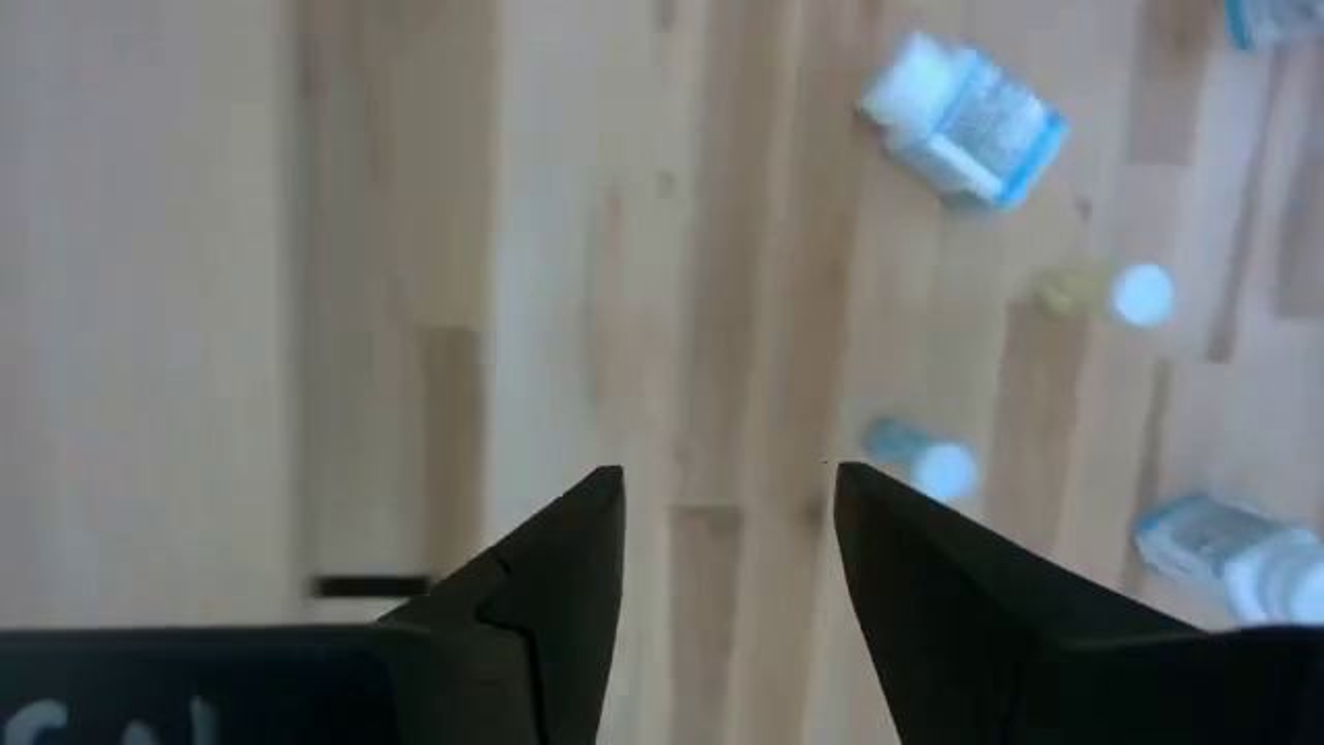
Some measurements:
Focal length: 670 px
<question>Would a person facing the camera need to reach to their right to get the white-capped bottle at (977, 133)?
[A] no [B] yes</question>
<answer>[A]</answer>
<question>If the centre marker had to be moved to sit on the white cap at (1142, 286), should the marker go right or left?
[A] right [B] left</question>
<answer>[A]</answer>
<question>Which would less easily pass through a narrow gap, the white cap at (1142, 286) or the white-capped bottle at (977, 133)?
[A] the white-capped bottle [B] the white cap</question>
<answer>[A]</answer>
